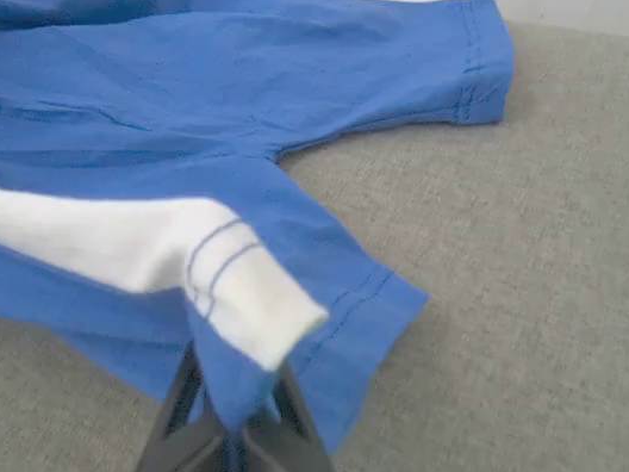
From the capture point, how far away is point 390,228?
230 mm

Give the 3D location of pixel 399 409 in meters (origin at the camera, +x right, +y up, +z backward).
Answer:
(0.025, -0.053, -0.181)

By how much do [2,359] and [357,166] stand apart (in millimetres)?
159

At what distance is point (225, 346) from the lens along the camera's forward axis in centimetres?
8.0

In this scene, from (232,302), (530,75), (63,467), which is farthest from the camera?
(530,75)

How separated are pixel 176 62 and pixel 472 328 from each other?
0.19 m

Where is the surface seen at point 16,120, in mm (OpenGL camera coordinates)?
(-138, 54, -261)

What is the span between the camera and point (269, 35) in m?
0.31

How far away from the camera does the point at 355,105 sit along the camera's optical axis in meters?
0.28

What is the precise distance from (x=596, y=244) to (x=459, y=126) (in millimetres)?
81

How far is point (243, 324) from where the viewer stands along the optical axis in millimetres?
79

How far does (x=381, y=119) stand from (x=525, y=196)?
0.227 feet

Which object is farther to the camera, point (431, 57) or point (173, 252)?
point (431, 57)

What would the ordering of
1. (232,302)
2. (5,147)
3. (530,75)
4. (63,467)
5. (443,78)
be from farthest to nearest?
(530,75) → (443,78) → (5,147) → (63,467) → (232,302)

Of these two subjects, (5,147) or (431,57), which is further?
(431,57)

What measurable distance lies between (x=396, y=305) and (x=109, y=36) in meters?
0.21

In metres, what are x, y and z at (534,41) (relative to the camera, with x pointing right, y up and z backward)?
(0.114, 0.102, -0.332)

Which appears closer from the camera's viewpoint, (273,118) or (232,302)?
(232,302)

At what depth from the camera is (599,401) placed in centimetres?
18.3

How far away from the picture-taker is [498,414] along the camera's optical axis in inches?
7.07

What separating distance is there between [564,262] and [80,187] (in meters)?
0.19

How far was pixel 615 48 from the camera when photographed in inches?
12.83

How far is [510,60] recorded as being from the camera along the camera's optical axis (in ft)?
0.92
